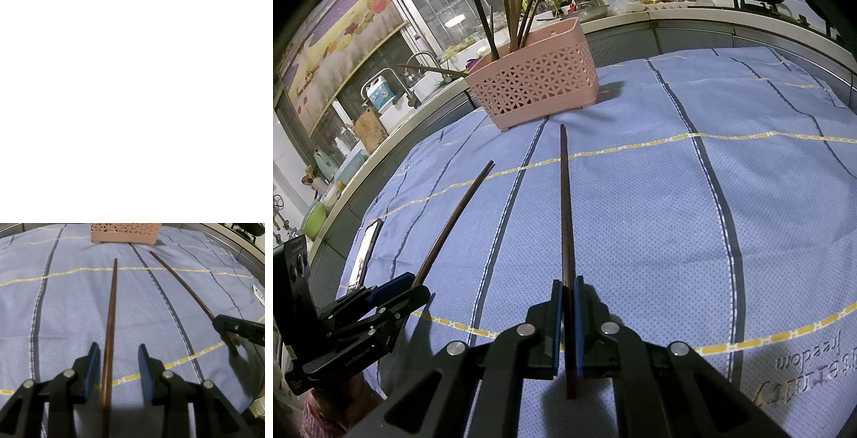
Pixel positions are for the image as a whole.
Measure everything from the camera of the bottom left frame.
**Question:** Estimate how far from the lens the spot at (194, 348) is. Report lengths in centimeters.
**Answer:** 15.3 cm

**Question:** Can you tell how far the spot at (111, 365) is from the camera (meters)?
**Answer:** 0.120 m

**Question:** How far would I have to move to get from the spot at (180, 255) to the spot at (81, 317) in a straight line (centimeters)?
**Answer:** 27.3 cm

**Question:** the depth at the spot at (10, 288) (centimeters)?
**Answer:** 13.2 cm

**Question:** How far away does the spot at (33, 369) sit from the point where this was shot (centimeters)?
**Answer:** 9.8 cm

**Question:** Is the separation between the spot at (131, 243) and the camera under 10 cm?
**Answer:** nope

